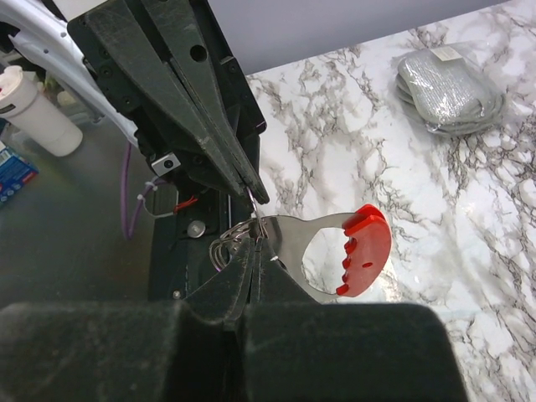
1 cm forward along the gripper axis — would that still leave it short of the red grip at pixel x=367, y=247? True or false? True
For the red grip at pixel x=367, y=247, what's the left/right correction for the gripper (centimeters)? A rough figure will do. 7 cm to the right
